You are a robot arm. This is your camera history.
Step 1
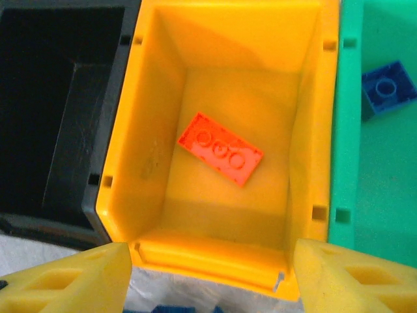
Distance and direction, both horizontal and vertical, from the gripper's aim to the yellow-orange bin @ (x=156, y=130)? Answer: left: 38 mm / up: 11 mm
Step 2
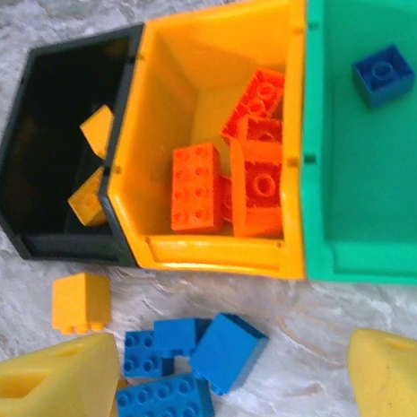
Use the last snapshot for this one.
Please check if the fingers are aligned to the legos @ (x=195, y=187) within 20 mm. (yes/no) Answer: no
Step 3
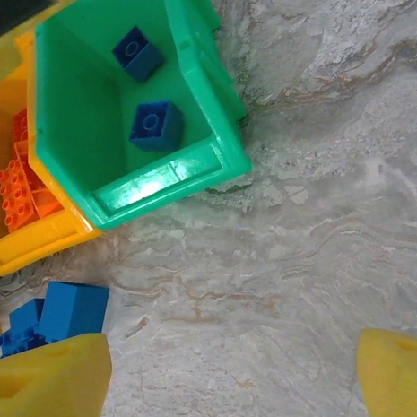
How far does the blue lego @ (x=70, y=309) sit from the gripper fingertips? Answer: 191 mm
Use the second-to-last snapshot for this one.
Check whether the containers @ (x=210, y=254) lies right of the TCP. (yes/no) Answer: no
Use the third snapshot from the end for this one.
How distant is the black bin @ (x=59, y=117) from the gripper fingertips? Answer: 225 mm
